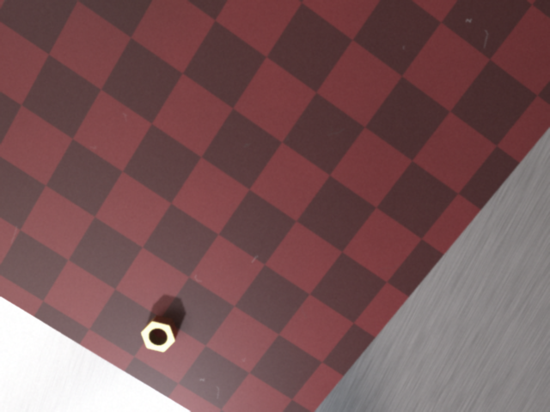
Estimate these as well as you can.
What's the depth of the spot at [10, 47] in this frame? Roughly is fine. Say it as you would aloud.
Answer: One hundred eighty-eight millimetres.
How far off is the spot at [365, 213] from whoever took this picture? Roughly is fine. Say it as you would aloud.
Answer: One hundred ninety-nine millimetres.
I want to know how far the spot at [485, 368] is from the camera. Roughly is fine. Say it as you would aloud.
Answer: Two hundred fifteen millimetres.
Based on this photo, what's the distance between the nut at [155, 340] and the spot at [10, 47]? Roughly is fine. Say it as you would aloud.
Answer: One hundred thirty-five millimetres.
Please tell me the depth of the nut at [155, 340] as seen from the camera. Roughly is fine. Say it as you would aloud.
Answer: Two hundred thirteen millimetres.
